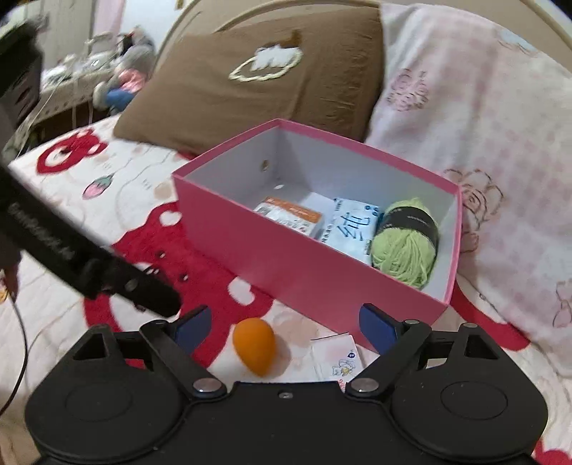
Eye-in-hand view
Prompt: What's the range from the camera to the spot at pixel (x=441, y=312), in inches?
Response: 6.5in

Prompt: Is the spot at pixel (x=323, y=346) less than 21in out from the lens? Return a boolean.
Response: True

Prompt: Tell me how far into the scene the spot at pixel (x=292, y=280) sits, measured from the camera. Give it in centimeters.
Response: 24.3cm

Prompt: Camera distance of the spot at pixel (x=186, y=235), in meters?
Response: 0.316m

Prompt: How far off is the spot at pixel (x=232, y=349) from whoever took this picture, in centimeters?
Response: 23.9cm

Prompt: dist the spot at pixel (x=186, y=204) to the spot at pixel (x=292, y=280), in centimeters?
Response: 13.8cm

